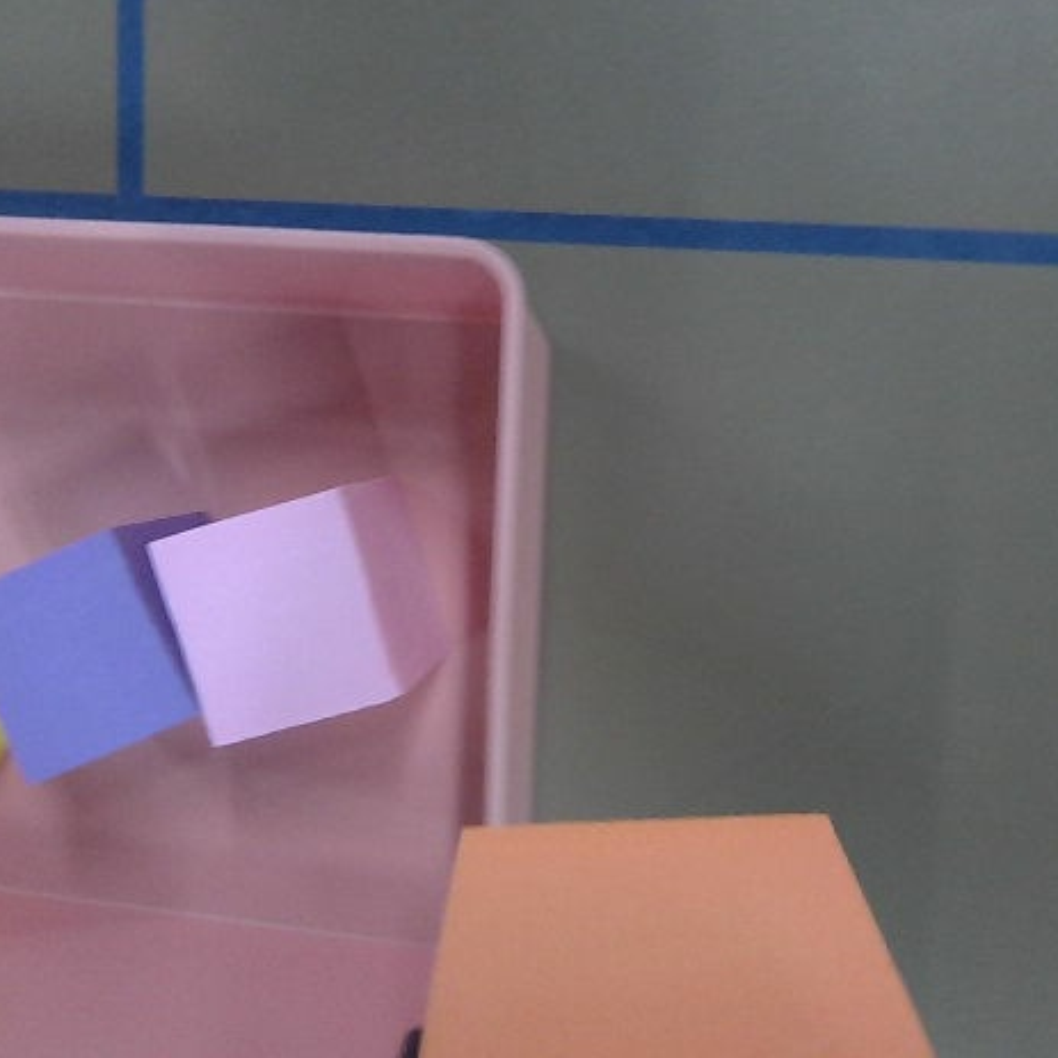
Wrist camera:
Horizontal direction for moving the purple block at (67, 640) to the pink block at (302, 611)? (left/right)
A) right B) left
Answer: A
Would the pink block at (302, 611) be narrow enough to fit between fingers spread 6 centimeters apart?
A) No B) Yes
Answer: A
